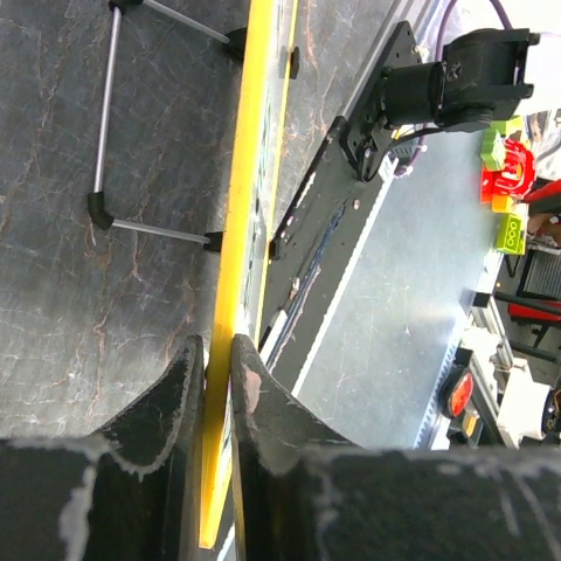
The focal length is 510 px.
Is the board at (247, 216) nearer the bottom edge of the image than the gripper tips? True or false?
false
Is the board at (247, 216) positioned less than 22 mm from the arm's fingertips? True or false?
false
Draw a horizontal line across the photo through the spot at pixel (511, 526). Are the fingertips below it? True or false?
false
